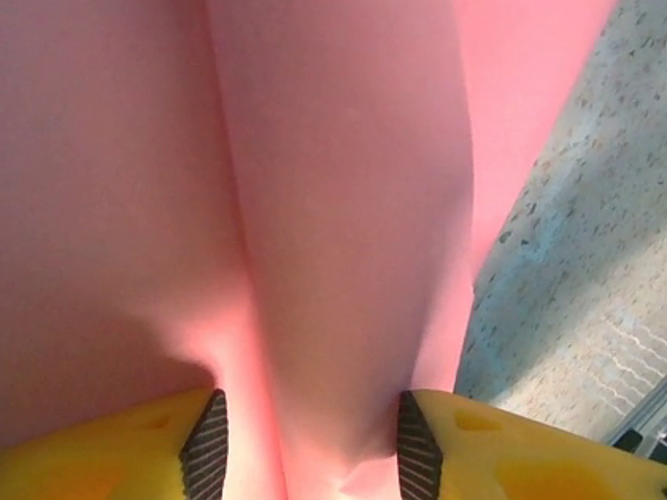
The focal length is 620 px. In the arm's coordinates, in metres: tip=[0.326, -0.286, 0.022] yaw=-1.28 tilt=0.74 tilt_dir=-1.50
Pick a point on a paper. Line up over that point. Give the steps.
Paper: at (223, 42)
Where the gripper would land: (298, 406)
Gap right in the picture ≈ -0.003 m
Gap up in the picture ≈ 0.057 m
Picture right, in the arm's axes = (cos(yaw), sin(yaw)) = (cos(-1.28), sin(-1.28)) = (0.287, -0.958)
Picture up, in the arm's axes = (-sin(yaw), cos(yaw)) = (0.958, 0.287)
Move = gap right · picture right + gap up · picture up = -0.003 · (0.287, -0.958) + 0.057 · (0.958, 0.287) = (0.054, 0.019) m
Goal = tip + move = (0.326, -0.286) + (0.054, 0.019) = (0.380, -0.267) m
Distance to move = √(0.054² + 0.019²) = 0.057 m
Lined up already (within 0.02 m)? 0.057 ≥ 0.02, so no
